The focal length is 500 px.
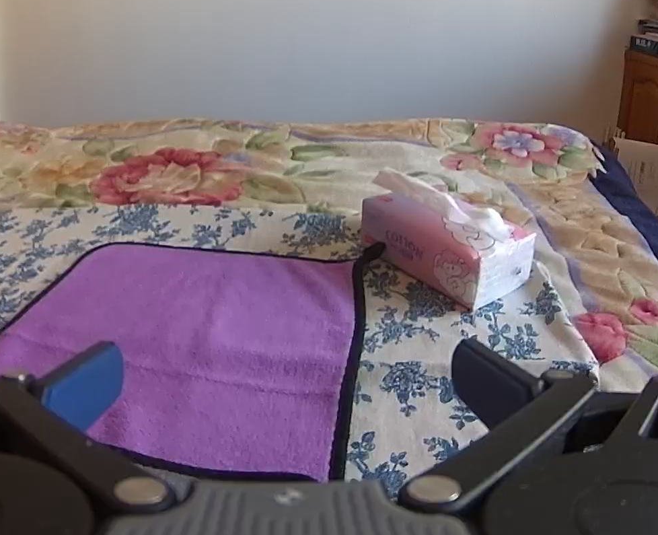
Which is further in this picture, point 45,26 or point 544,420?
point 45,26

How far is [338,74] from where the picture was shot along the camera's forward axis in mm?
1619

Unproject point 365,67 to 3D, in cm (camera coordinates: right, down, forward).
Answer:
(13.2, -67.7, 160.1)

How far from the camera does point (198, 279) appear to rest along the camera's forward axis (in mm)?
448

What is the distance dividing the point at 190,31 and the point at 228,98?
28.3 centimetres

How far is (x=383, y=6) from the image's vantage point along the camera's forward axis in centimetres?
149.2

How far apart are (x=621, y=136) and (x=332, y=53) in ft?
3.56

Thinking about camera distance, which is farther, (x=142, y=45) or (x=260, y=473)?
(x=142, y=45)

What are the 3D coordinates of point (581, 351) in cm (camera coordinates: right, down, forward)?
(20.4, 7.0, 36.2)

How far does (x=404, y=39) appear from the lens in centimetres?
154.2

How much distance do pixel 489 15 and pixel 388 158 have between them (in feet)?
3.36

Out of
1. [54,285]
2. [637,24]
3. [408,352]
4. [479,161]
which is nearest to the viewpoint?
[408,352]

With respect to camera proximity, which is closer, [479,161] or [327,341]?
[327,341]

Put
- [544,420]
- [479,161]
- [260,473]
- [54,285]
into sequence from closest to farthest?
[544,420]
[260,473]
[54,285]
[479,161]

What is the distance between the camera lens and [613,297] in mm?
480

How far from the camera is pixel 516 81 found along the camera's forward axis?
1.58 metres

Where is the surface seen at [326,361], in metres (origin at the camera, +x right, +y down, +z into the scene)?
(-0.001, 0.066, 0.346)

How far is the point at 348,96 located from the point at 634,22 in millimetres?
1132

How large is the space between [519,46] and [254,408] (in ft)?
5.37

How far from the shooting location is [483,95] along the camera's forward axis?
1613mm

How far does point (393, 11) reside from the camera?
1.50m

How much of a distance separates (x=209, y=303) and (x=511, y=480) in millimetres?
373

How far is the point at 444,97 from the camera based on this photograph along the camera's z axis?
5.340 ft
